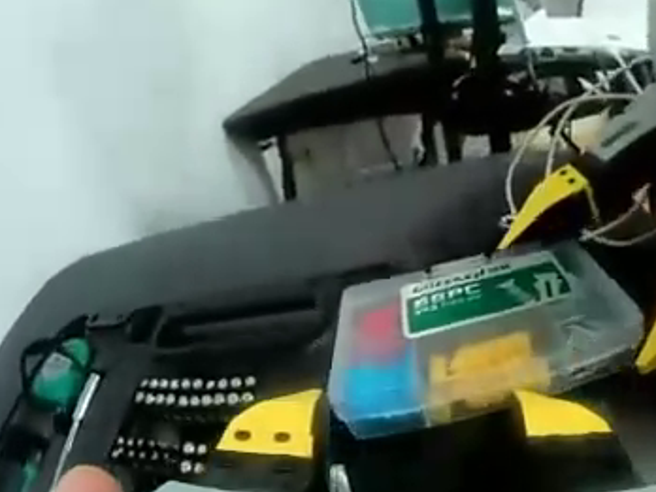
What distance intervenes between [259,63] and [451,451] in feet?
4.62

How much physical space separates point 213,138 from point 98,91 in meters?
0.43

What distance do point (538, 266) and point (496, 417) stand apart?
67 millimetres

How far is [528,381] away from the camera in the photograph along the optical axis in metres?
0.11

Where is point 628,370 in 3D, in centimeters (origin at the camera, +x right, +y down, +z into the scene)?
(10.4, 4.8, 10.8)

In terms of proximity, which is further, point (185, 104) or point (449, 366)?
point (185, 104)

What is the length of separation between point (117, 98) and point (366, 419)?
772mm

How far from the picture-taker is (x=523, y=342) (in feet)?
0.40

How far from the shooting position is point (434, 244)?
24.5 centimetres

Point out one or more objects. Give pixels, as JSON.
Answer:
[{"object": "green screwdriver", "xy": [53, 387]}]

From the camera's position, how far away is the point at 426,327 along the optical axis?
0.484 feet

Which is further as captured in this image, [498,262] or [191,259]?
[191,259]

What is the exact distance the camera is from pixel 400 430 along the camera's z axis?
0.405ft

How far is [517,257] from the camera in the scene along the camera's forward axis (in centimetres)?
15.9

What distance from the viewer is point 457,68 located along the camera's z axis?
788 mm

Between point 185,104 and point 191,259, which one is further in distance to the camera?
point 185,104

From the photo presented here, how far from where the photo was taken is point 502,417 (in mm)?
120

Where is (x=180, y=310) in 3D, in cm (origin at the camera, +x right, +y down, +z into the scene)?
(-9.3, 4.0, 23.3)
